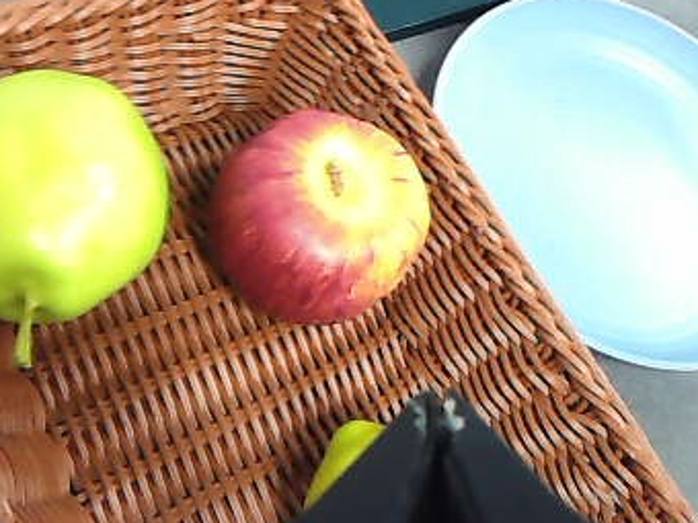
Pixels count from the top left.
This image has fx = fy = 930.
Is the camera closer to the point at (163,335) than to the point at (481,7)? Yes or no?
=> yes
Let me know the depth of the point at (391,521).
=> Maybe 3.7 inches.
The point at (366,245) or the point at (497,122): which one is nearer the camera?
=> I'd say the point at (366,245).
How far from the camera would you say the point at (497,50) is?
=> The depth is 17.8 inches.
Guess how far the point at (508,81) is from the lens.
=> 17.8 inches, roughly.
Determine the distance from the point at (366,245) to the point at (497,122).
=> Close to 6.4 inches.
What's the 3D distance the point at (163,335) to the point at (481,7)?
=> Roughly 9.4 inches.
